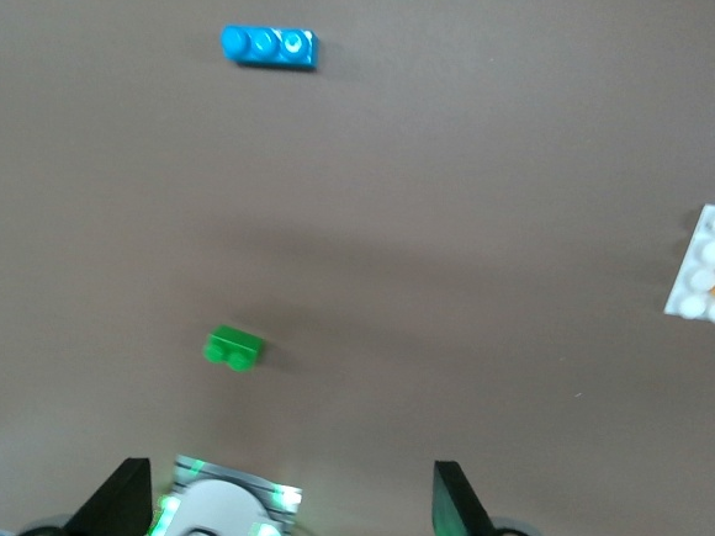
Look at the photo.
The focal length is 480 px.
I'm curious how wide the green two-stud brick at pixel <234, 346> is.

around 70mm

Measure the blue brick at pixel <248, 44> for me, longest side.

around 101mm

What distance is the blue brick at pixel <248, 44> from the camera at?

around 492mm

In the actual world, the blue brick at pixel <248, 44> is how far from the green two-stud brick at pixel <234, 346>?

around 350mm

